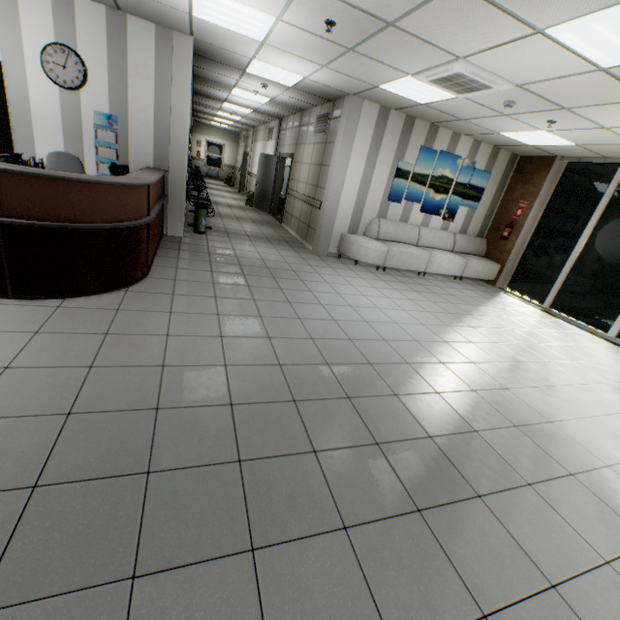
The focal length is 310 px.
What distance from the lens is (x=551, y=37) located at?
2.90 m

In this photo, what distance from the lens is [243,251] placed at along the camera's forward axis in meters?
6.32

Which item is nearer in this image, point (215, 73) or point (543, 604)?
point (543, 604)

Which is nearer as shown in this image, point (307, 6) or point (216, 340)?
point (216, 340)

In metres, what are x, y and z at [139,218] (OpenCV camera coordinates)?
(-2.00, -1.07, 3.63)

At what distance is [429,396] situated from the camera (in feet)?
9.78

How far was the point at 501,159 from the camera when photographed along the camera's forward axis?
7.95 metres

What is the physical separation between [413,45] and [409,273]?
15.8 ft

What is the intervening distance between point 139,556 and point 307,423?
1219 millimetres

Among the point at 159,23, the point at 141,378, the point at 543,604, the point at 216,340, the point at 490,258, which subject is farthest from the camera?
the point at 490,258

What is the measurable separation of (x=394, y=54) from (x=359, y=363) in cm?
395

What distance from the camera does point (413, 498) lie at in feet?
6.32

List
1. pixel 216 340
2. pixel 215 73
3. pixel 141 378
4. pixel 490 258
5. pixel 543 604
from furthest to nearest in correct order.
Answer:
pixel 490 258 → pixel 215 73 → pixel 216 340 → pixel 141 378 → pixel 543 604

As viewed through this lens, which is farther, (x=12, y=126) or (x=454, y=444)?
(x=12, y=126)

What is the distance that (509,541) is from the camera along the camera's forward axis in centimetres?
180

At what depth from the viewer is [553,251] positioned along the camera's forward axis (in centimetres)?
737

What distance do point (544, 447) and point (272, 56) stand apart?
6412mm

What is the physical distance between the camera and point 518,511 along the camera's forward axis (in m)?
2.01

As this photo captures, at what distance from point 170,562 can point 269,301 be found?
3.13 m

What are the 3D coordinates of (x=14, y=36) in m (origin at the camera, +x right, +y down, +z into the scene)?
(-4.27, -3.95, 4.47)

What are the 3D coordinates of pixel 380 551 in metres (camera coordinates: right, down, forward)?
(0.36, 1.25, 1.60)

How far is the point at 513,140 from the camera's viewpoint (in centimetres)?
677

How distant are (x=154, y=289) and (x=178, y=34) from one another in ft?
14.2
